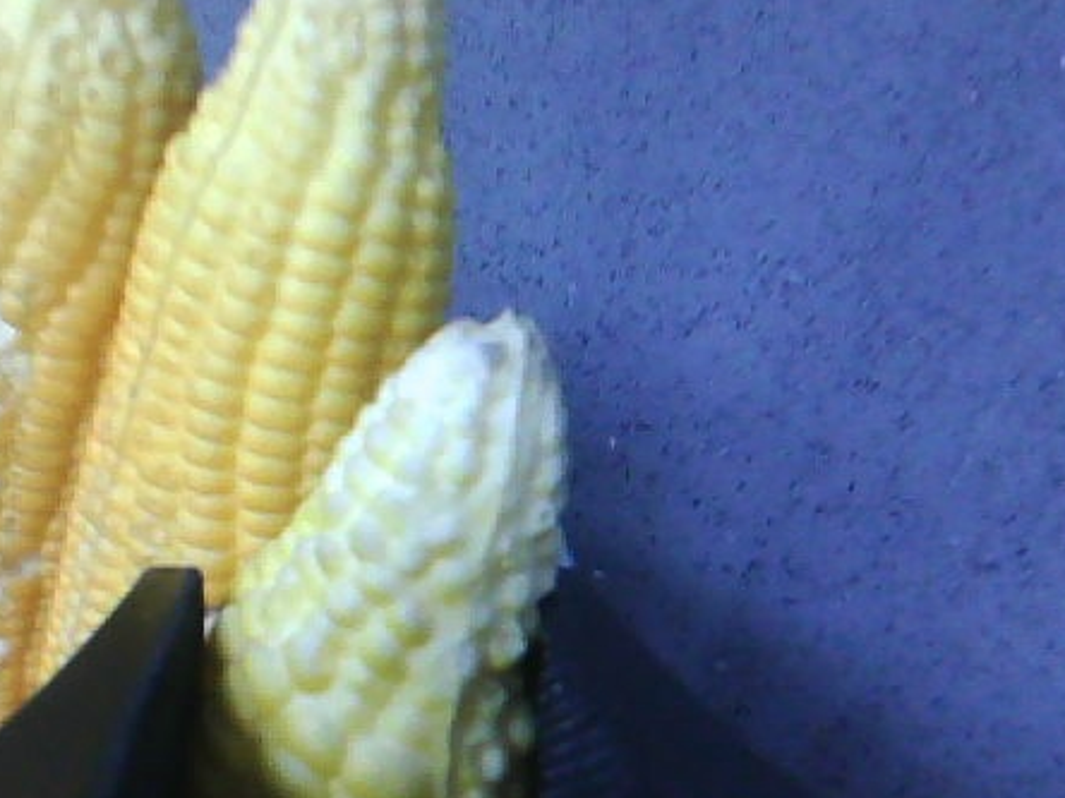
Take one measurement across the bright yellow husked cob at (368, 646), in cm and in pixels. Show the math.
Real size ≈ 2.8 cm
Edges: (216, 630), (519, 662)
Size in the image = sqrt((519 - 216)^2 + (662 - 630)^2) = 305 px
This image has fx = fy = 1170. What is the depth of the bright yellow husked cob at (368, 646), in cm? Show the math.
Depth = focal length * real size / size in the image = 1170 * 2.8 / 305 = 10.7 cm
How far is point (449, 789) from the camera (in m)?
0.101
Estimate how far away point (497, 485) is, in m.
0.101
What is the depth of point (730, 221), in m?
0.344
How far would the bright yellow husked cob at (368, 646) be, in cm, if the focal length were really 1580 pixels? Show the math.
Depth = focal length * real size / size in the image = 1580 * 2.8 / 305 = 14.5 cm
